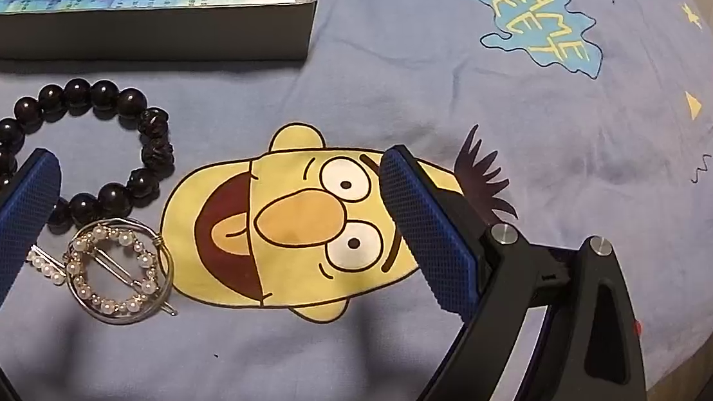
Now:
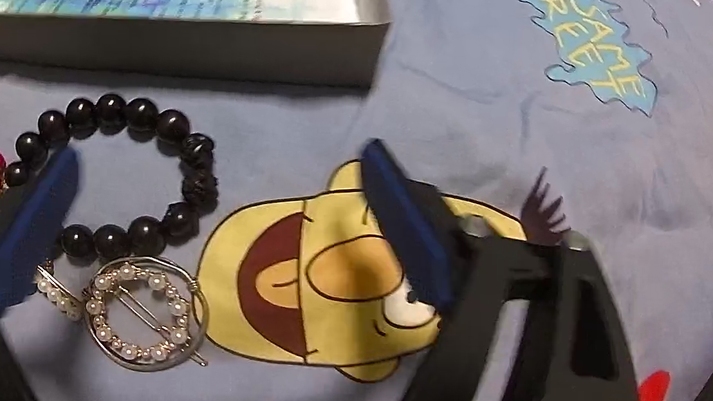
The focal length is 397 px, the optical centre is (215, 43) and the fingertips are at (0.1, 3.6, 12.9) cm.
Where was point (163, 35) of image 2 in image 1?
[120, 25]
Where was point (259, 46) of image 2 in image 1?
[205, 29]
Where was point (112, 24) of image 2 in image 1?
[74, 18]
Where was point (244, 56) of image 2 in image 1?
[193, 38]
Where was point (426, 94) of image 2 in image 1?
[358, 63]
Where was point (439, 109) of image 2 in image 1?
[371, 76]
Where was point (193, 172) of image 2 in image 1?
[150, 141]
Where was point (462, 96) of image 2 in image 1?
[395, 64]
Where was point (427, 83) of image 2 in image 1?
[360, 53]
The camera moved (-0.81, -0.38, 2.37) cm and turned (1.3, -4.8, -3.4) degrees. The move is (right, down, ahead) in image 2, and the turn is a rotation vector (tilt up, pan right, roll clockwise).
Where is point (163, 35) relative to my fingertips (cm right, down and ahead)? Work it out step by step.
Match in image 1: (120, 25)
Lens distortion: small
With the camera's turn undone = (120, 25) rotated by (-1.3, 4.8, 3.4) degrees = (156, 30)
Disparity in x = 156 - 163 = -7 px, too small to triangulate
Estimated depth ~ 16.4 cm
Right of the camera = (x - centre x) * depth / focal length = (163 - 215) * 16.4 / 397 = -2.1 cm
Down from the camera = (y - centre y) * depth / focal length = (35 - 43) * 16.4 / 397 = -0.3 cm
From the fingertips = (right, down, depth) - fingertips = (-2.1, -0.3, 16.4) - (0.1, 3.6, 12.9) = (-2.2, -3.9, 3.5) cm
Between the fingers? no
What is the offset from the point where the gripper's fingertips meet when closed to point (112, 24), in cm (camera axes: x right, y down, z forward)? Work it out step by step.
Match in image 1: (74, 18)
Lens distortion: small
With the camera's turn undone = (74, 18) rotated by (-1.3, 4.8, 3.4) degrees = (112, 20)
Disparity in y = 20 - 24 = -4 px, too small to triangulate
Estimated depth ~ 16.5 cm
Right of the camera = (x - centre x) * depth / focal length = (112 - 215) * 16.5 / 397 = -4.3 cm
Down from the camera = (y - centre y) * depth / focal length = (24 - 43) * 16.5 / 397 = -0.8 cm
From the fingertips = (right, down, depth) - fingertips = (-4.3, -0.8, 16.5) - (0.1, 3.6, 12.9) = (-4.4, -4.4, 3.6) cm
Between the fingers? no
